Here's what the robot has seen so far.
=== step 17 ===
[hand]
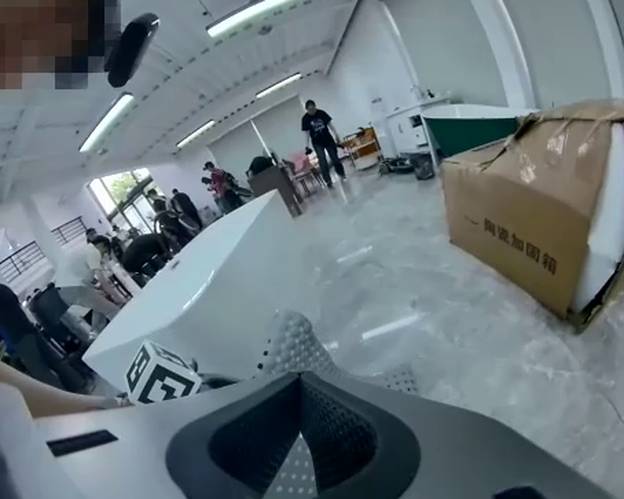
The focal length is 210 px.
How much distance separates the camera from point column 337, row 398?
0.07m
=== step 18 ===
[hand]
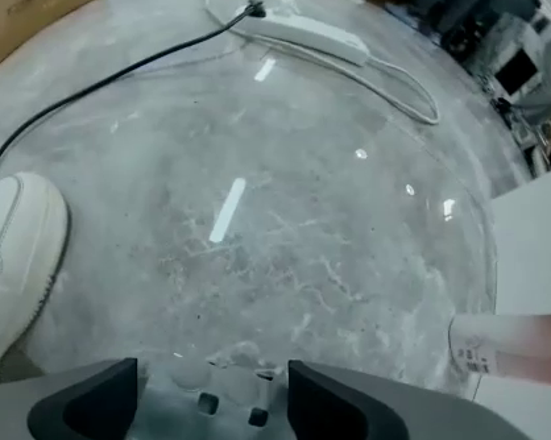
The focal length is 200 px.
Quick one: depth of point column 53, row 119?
0.14m
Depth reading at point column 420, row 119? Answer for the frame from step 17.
2.15m
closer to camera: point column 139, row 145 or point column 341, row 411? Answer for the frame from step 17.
point column 341, row 411
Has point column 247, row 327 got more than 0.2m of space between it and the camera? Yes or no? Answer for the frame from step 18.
no
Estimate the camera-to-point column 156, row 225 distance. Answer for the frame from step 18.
0.12m
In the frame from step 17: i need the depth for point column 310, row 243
1.87m
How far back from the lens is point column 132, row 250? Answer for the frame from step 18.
0.11m
